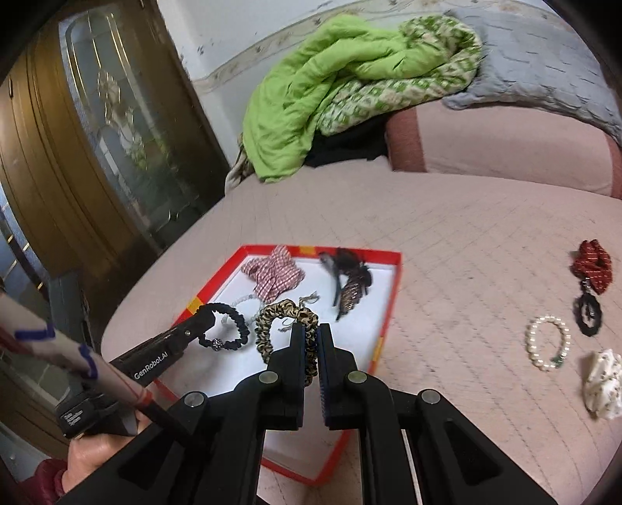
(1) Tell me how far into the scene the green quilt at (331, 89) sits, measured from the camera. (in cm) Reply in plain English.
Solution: From the lens, the green quilt at (331, 89) is about 56.7 cm away.
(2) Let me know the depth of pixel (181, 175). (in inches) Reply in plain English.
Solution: Pixel (181, 175) has a depth from the camera of 36.5 in.
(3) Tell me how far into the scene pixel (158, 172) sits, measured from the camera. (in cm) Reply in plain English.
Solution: Measured from the camera, pixel (158, 172) is 82.5 cm away.
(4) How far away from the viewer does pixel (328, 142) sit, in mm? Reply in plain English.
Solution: Pixel (328, 142) has a depth from the camera of 630 mm.
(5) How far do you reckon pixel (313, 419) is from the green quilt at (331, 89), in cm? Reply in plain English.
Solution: distance from pixel (313, 419) to the green quilt at (331, 89) is roughly 77.2 cm
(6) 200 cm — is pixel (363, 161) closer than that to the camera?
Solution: yes
